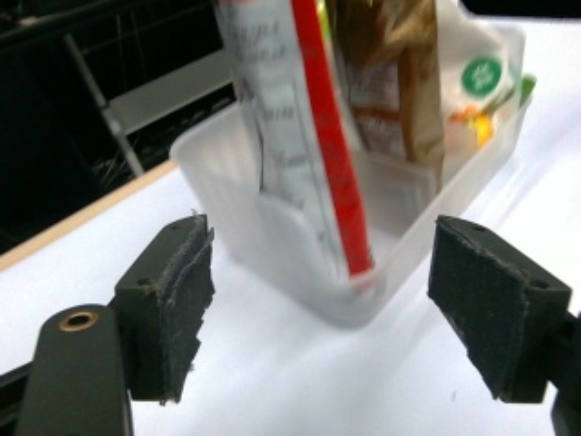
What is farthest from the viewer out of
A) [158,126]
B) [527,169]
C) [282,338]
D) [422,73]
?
[158,126]

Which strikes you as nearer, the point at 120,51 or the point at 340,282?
the point at 340,282

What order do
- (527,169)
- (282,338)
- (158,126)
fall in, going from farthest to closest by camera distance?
(158,126) > (527,169) > (282,338)

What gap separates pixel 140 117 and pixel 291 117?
1639 millimetres

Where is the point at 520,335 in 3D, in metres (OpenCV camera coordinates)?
(0.041, 0.021, 0.071)

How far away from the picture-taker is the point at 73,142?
124.1cm

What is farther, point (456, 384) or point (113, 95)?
point (113, 95)

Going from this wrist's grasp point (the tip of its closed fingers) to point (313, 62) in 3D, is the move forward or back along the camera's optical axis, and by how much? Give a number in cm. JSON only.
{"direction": "forward", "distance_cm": 2.8}

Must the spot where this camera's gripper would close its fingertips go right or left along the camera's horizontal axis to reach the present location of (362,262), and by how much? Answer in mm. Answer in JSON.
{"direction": "right", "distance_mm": 26}

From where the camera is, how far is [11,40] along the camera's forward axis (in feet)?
2.67

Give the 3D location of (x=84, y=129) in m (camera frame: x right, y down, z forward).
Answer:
(-0.782, -0.334, 1.482)

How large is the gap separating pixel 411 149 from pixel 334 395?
0.14 meters

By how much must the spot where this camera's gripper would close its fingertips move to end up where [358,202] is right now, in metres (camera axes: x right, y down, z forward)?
(0.022, -0.014, 0.064)

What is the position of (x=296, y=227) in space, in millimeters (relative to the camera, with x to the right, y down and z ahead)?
(3, 5, 182)

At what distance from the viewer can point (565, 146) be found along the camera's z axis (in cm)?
31.3

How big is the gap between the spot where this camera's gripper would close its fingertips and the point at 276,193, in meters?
0.07

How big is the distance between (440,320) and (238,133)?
0.18m

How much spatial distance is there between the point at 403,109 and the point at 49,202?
150.8cm

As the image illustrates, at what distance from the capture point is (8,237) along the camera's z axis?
1454 mm

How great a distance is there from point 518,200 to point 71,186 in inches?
55.28

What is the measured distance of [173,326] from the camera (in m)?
0.07

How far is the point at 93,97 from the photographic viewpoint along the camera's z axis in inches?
56.57

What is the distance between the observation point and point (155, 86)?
1630 millimetres

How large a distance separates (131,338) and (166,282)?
0.01 m

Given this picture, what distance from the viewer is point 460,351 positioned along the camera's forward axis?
0.21 m

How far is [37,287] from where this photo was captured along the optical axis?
31.3 cm

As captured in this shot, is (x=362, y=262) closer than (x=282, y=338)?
Yes
